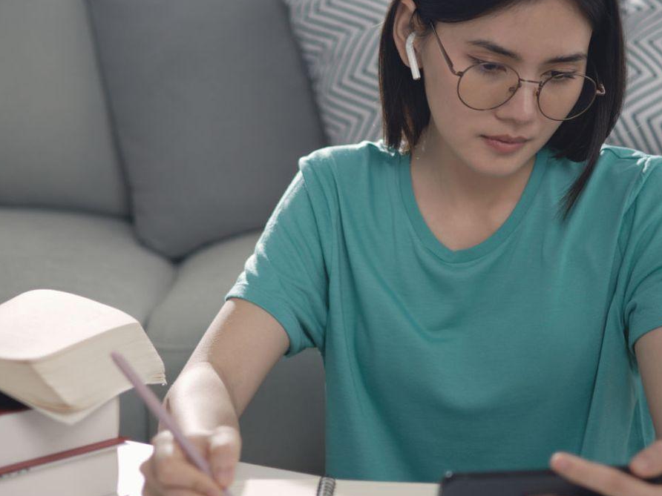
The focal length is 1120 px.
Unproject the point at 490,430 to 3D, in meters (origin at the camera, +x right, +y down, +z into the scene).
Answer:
(0.15, 0.17, 1.07)

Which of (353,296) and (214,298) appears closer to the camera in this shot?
(353,296)

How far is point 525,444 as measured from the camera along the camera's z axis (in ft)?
3.53

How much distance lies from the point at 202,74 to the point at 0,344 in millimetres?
1110

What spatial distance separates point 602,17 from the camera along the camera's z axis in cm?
102

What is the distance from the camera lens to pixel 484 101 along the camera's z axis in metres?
1.00

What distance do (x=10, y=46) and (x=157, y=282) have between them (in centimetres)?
58

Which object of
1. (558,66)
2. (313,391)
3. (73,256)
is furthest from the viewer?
(73,256)

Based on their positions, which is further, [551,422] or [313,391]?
[313,391]

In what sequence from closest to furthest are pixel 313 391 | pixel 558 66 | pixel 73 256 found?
pixel 558 66
pixel 313 391
pixel 73 256

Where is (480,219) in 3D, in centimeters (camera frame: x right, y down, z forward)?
(15, -3, 110)

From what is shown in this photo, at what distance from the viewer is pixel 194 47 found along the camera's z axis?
1.81 metres

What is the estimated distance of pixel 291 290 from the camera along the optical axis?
1061 mm

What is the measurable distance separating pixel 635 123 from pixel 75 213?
37.3 inches

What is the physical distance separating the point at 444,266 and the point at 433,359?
90mm

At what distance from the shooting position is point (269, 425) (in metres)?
1.38

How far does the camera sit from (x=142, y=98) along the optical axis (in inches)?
71.4

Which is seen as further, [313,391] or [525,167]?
[313,391]

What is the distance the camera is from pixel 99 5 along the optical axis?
1.88 m

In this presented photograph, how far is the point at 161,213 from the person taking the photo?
1.79 m

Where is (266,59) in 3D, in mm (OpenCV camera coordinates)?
(-106, -307, 1819)

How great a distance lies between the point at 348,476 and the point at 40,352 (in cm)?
47

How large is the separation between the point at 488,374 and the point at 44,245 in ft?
2.78
